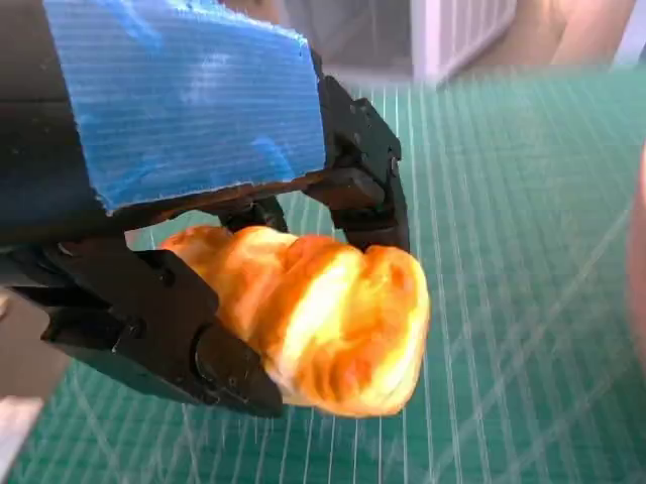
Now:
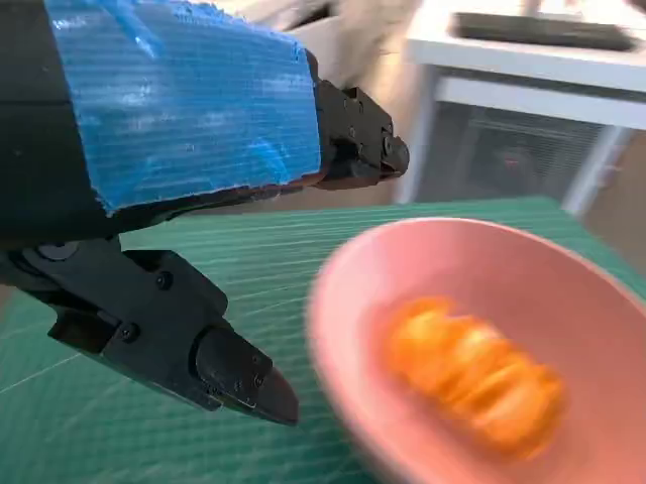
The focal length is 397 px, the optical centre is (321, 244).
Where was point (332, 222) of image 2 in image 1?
[533, 116]
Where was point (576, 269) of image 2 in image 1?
out of view
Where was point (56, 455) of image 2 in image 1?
[177, 406]
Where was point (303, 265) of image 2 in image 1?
[492, 177]
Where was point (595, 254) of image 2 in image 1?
out of view
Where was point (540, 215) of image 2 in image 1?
out of view
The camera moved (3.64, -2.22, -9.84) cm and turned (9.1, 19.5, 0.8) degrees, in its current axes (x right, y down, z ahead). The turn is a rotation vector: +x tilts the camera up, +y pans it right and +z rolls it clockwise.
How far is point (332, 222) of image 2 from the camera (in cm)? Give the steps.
Same point in image 1: (533, 116)
Lens distortion: small
Corrected for the turn = (533, 116) rotated by (-9.1, -19.5, -0.8) degrees = (376, 191)
Parallax in x = 376 - 332 = 44 px
Pixels from centre = 376 - 321 = 55 px
Depth = (focal length · move right - pixels from centre · move ahead) / parallax = (397 · 3.64 - 55 · (-9.84)) / 44 = (1445.08 - (-541.2)) / 44 = 1986.28 / 44 = 45.1 cm
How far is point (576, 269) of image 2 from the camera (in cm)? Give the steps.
Same point in image 1: out of view, so can't triangulate
Estimated depth ≈ 26.8 cm
